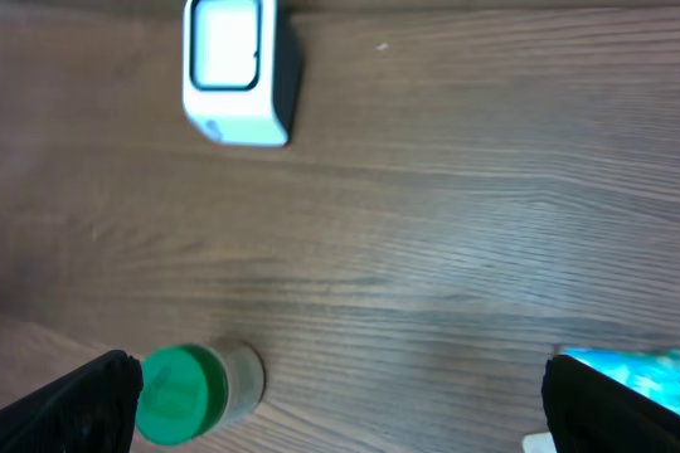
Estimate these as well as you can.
[request] How much approach distance remains between the fingertips and the green lid at pixel (183, 397)?
A: 13 cm
B: 23 cm
[reply] A
[request] How far sideways must you move the gripper to be aligned with the green lid at pixel (183, 397)?
A: left: 11 cm
B: right: 11 cm
[reply] A
[request] Does pointing the jaws straight at the green lid at pixel (183, 397) require an upward or a downward shift in the gripper camera image?
A: down
B: up
[reply] A
